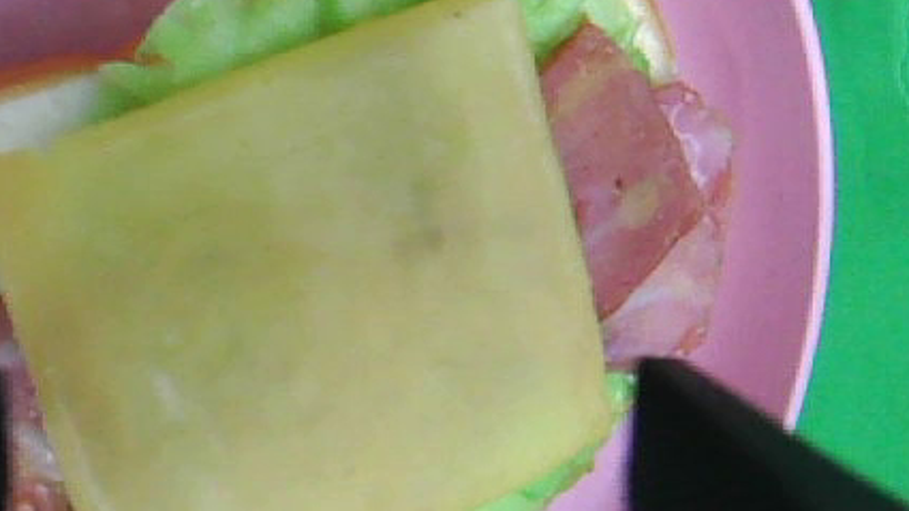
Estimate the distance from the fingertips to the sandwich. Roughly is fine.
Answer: About 30mm
